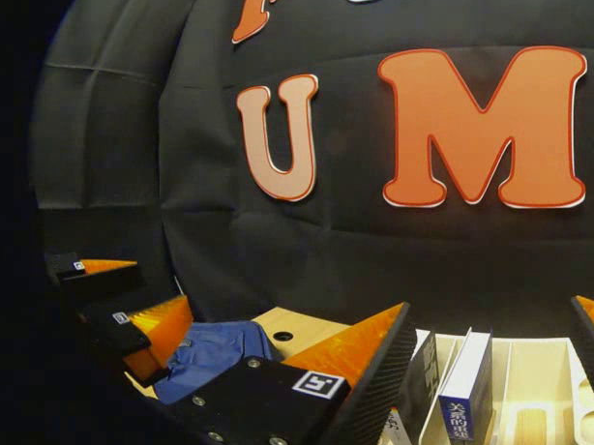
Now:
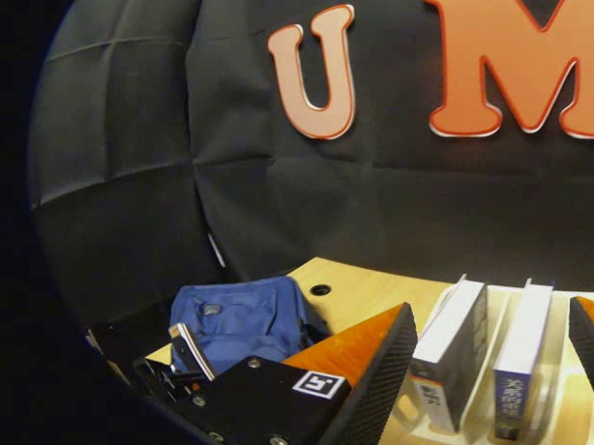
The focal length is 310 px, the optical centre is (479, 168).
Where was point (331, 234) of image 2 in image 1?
[291, 287]
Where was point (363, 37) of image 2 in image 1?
[325, 107]
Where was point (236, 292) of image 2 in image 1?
[205, 330]
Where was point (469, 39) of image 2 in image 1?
[418, 118]
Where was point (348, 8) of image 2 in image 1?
[313, 78]
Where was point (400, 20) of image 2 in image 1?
[359, 94]
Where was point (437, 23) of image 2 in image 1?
[391, 102]
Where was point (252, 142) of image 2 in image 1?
[218, 195]
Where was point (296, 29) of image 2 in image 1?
[264, 91]
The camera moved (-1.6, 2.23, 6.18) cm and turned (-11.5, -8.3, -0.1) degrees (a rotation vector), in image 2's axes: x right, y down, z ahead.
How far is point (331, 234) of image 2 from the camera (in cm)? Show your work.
Match in image 1: (291, 287)
Lens distortion: too large to triangulate
Depth by eye ≈ 70.1 cm
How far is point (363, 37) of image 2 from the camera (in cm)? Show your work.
Match in image 1: (325, 107)
Lens distortion: too large to triangulate
Depth by eye ≈ 47.9 cm
